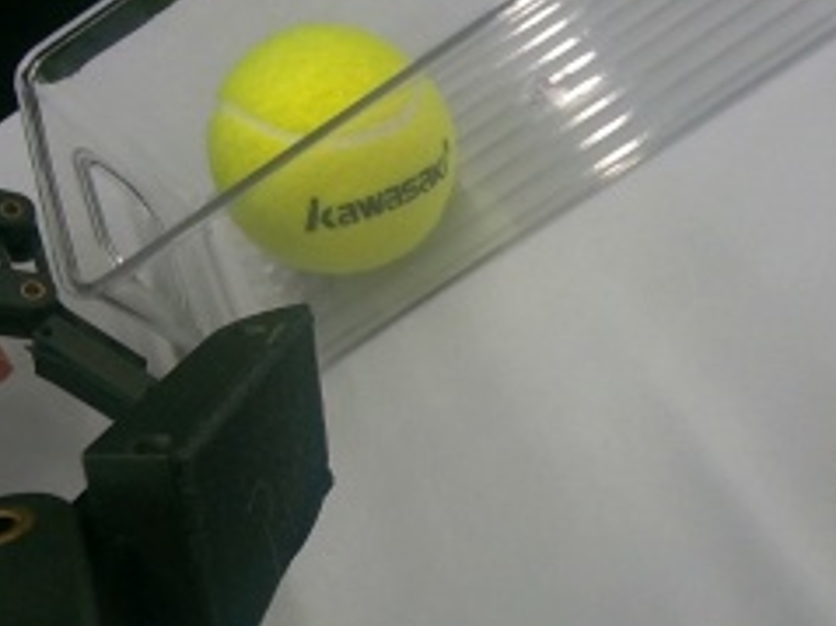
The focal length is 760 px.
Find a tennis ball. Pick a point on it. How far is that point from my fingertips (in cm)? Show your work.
Where the fingertips would meet: at (596, 425), depth ≈ 11.2 cm
Tennis ball: at (341, 211), depth ≈ 19.2 cm
Ahead = object depth − fingertip depth = 19.2 − 11.2 = 8.0 cm
Right of the fingertips ≈ -5.8 cm
Down from the fingertips ≈ -4.8 cm
Total distance = √(ahead² + right² + down²) = √(8.0² + (-5.8)² + (-4.8)²) = 11.0 cm
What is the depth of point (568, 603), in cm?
18.2
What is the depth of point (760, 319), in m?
0.198
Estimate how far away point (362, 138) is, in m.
0.187
